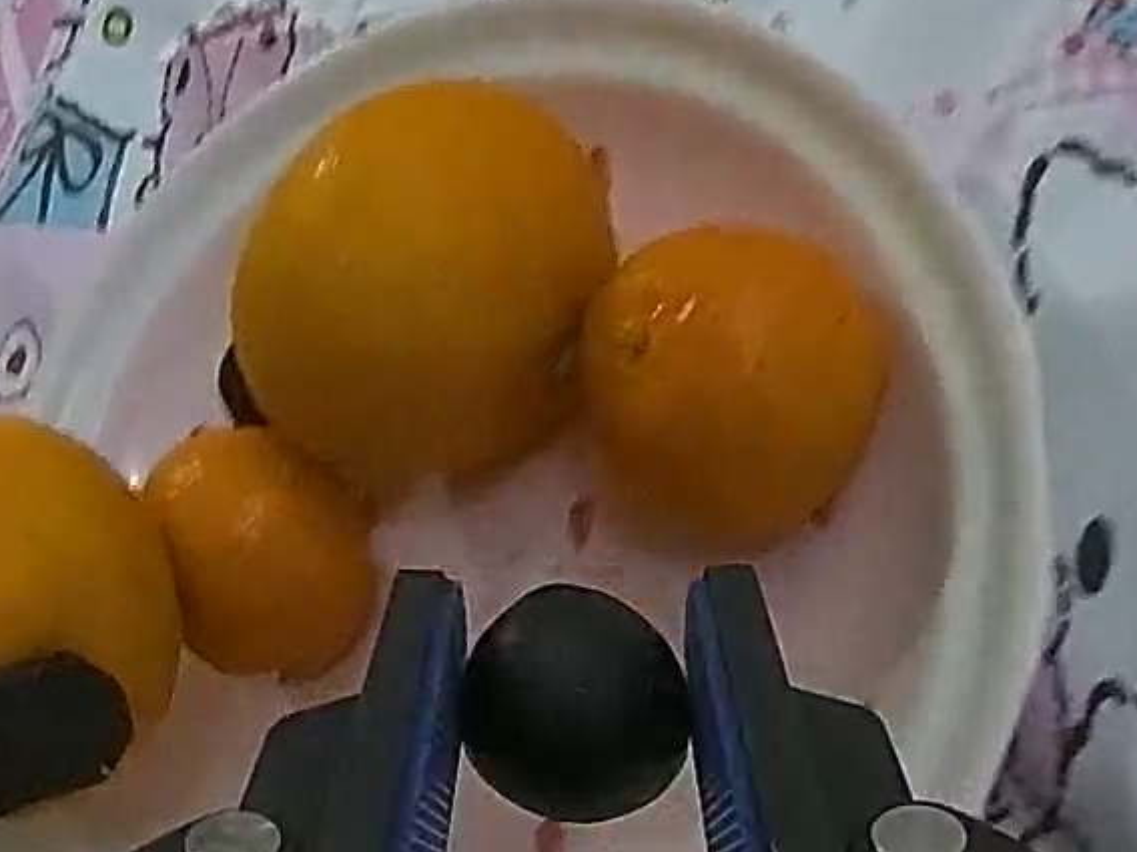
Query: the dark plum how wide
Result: 0.9 in
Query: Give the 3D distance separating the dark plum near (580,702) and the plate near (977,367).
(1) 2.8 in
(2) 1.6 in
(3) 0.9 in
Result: 1
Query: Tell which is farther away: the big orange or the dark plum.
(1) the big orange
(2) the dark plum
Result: 1
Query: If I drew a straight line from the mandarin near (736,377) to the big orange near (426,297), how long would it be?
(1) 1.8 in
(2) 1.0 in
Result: 1
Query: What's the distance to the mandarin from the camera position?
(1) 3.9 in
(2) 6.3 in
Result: 2
